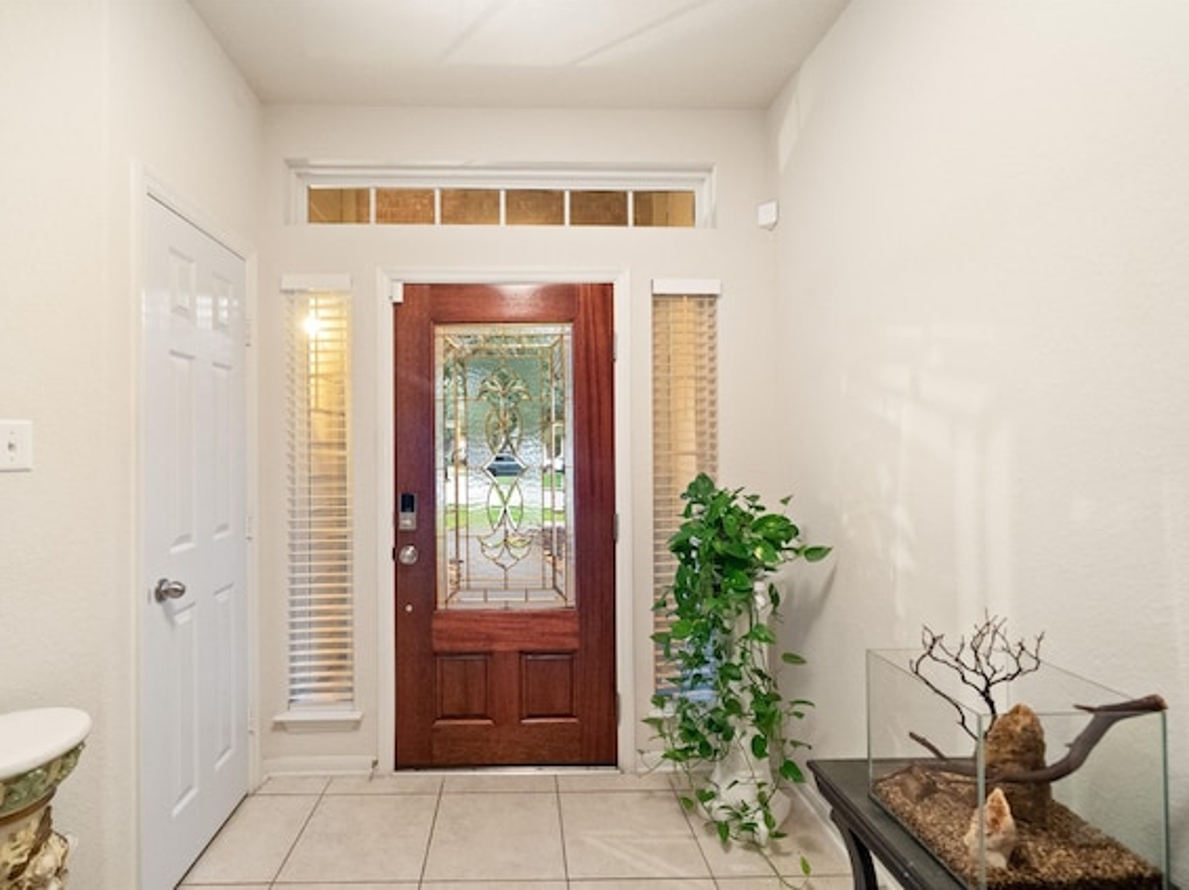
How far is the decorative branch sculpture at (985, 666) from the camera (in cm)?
139.7
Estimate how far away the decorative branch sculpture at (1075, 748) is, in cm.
95.5
